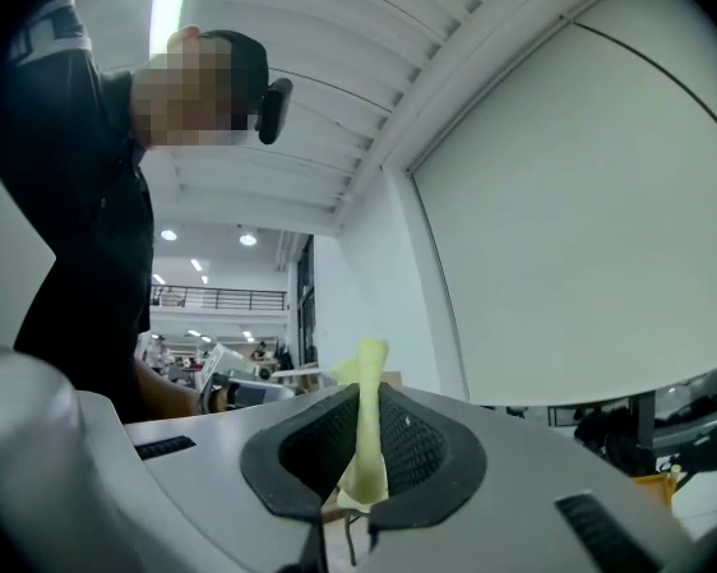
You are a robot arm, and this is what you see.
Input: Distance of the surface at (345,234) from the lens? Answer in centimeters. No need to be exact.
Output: ~226 cm
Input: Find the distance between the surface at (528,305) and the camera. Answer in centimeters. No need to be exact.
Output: ~70 cm
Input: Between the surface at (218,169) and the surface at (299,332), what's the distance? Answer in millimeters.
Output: ~5186 mm
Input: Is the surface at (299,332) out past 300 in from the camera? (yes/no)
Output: no
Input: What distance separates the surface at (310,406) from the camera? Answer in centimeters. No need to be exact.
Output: ~8 cm
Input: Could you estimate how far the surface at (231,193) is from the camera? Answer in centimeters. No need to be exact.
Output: ~190 cm
